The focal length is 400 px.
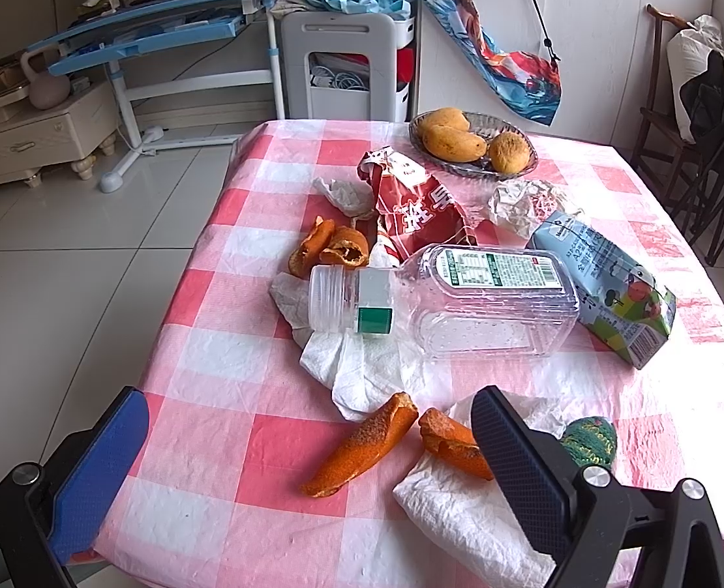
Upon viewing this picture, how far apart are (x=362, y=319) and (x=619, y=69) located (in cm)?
144.2

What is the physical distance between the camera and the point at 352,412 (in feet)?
0.691

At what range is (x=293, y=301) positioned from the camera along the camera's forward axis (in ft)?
0.866

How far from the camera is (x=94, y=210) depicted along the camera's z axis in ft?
3.457

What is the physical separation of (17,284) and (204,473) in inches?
43.24

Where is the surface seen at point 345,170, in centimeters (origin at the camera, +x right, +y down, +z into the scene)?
(-1.5, -12.4, 39.1)

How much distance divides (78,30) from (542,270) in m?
1.159

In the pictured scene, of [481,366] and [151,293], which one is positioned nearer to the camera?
[481,366]

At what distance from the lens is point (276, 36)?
3.373ft

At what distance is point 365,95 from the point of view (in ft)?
3.600

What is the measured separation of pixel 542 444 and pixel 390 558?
126mm

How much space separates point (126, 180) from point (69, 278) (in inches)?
18.75

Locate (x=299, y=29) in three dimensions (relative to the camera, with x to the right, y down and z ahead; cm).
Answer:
(-15.9, -76.7, 97.6)

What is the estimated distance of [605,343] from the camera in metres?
0.255

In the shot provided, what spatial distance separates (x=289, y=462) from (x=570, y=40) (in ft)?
4.537

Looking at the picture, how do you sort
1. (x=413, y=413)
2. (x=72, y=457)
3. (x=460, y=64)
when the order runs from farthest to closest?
(x=460, y=64) > (x=413, y=413) > (x=72, y=457)

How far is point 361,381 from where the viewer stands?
22.3 centimetres

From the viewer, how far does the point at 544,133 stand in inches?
47.83

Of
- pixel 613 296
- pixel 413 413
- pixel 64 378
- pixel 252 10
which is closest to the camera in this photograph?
pixel 413 413

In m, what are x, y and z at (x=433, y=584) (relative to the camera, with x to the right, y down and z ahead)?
(0.039, 0.138, 0.153)

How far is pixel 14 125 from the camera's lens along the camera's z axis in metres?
0.946

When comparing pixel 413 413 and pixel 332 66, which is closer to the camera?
pixel 413 413

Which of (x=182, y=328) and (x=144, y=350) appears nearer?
(x=182, y=328)
